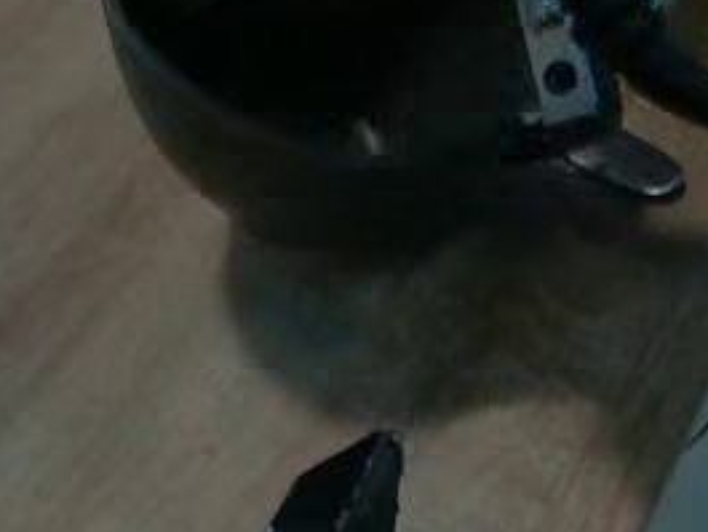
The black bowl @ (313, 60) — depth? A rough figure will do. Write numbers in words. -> Twenty-four centimetres.
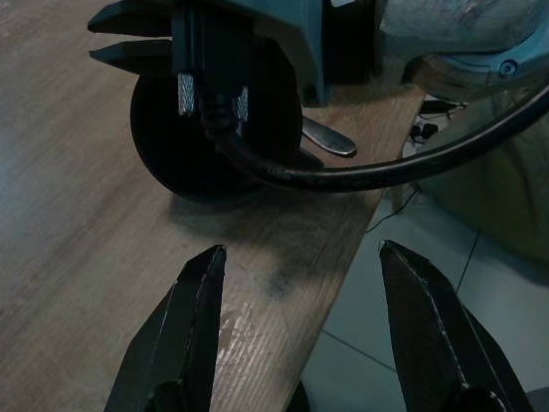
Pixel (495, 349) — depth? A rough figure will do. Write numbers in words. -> Seven centimetres.
